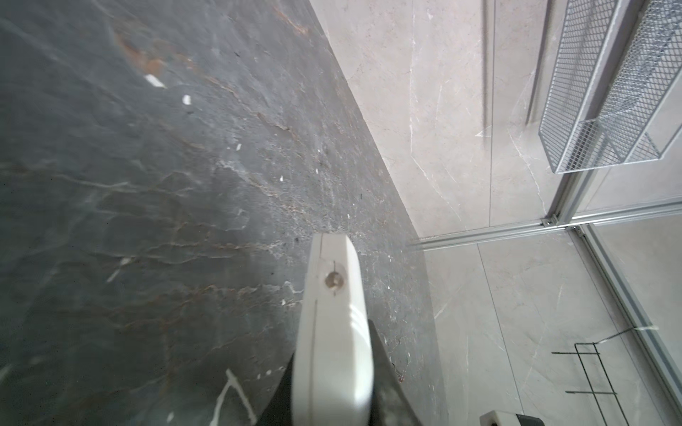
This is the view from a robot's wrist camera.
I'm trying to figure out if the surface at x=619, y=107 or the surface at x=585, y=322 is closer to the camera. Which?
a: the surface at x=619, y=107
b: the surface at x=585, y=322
a
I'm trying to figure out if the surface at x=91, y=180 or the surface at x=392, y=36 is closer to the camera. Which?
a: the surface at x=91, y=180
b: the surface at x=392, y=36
a
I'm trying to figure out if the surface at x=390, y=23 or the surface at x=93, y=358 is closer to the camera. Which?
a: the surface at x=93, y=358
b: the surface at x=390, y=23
a
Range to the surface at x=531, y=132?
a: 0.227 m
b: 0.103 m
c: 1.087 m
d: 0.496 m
d
